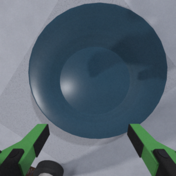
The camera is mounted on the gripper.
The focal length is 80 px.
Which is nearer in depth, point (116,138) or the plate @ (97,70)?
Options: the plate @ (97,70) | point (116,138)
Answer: the plate @ (97,70)
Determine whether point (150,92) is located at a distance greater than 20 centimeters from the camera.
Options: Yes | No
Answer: No
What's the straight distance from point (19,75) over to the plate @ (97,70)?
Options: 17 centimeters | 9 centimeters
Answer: 17 centimeters
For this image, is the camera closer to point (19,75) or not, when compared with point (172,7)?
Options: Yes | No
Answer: No
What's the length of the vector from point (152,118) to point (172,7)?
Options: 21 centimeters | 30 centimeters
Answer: 21 centimeters
